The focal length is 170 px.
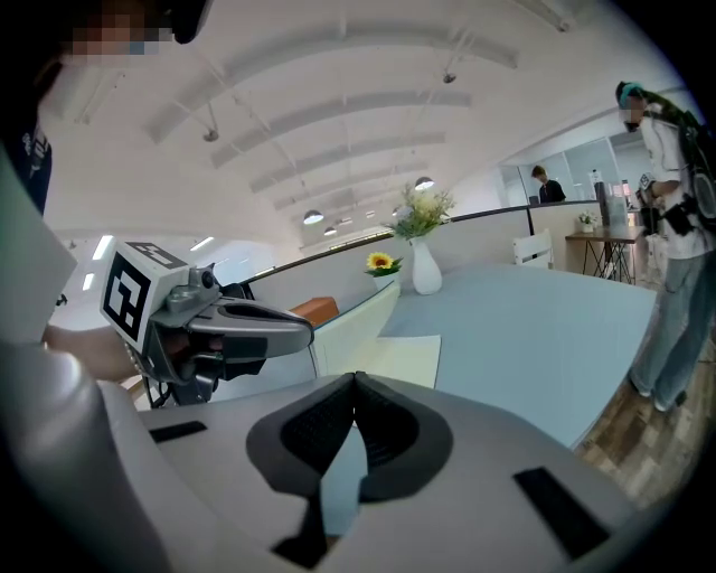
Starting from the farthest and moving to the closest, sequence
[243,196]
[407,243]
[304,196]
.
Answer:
[304,196] > [243,196] > [407,243]

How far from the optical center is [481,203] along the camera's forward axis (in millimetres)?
3426

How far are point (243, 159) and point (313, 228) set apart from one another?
3288 mm

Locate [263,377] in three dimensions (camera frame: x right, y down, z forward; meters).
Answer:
(-0.215, 0.200, 0.333)

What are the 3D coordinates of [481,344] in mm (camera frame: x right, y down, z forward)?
(213, 92, 245)

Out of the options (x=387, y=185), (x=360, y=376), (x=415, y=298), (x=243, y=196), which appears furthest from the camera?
(x=387, y=185)

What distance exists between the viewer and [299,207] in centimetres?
487.6

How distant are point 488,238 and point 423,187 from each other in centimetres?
387.1

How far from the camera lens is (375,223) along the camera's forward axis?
5794 mm

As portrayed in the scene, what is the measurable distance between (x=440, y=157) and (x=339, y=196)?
3325 mm

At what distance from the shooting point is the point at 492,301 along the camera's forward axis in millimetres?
362

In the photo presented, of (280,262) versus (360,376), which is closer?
(360,376)

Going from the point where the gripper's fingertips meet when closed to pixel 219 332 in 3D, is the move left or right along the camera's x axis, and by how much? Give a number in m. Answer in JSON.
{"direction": "left", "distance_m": 0.093}

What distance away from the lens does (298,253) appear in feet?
18.114

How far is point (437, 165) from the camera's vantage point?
4.153 meters

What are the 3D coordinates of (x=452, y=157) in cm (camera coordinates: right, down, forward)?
(256.8, -360.6, 349.6)

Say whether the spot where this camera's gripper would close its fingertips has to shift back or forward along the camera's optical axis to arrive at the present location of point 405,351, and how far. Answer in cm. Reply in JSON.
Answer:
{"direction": "forward", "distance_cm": 18.5}

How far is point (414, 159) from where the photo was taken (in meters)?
3.973

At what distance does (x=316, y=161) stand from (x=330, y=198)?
1.617 m

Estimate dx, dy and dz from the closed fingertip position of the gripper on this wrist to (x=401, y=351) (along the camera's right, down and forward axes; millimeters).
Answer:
(88, 60, 190)

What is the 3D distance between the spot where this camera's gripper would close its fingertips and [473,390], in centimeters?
18.4

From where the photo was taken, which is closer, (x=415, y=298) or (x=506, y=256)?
(x=415, y=298)

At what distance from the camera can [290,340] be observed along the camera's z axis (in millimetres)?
132

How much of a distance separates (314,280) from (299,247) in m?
5.322

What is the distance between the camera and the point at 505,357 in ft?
0.642

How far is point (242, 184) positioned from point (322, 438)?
190.90 inches
